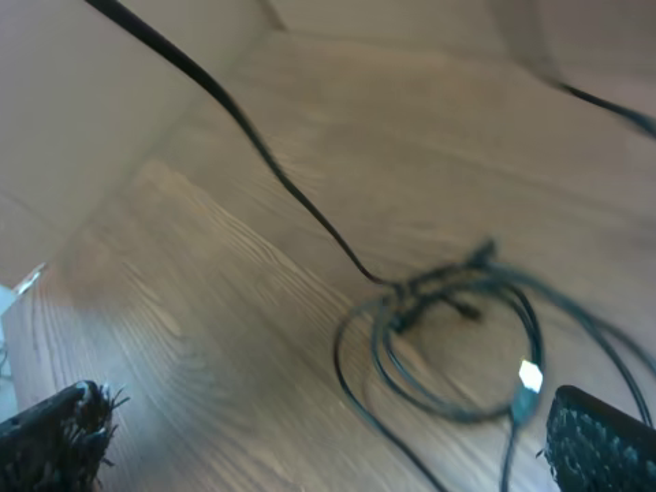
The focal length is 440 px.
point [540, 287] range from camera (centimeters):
39
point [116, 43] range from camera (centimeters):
82
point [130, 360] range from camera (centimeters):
60
